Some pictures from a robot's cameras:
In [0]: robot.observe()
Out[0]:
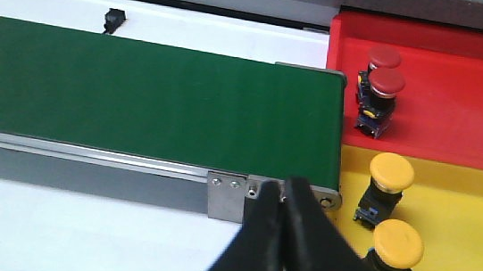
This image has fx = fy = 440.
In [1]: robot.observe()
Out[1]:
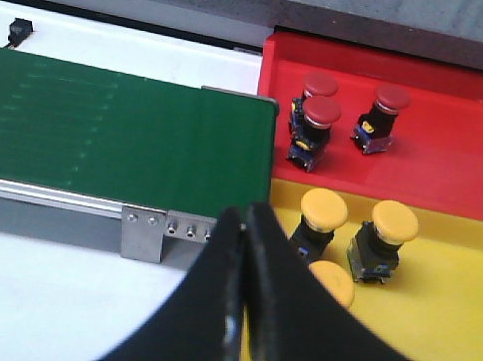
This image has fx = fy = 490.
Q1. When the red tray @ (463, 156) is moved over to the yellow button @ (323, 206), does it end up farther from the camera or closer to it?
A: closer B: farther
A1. A

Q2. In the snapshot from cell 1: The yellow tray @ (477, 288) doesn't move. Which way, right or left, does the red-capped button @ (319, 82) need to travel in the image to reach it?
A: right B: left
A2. A

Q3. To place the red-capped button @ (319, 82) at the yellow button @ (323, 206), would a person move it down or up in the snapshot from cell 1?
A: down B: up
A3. A

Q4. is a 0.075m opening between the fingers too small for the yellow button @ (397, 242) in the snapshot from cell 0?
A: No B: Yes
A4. A

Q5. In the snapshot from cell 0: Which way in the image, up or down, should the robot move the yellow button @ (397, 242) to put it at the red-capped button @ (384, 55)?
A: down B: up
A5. B

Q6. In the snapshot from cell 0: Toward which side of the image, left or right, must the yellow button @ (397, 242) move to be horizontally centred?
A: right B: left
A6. B

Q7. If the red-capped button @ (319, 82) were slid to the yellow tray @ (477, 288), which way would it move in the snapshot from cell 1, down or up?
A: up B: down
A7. B

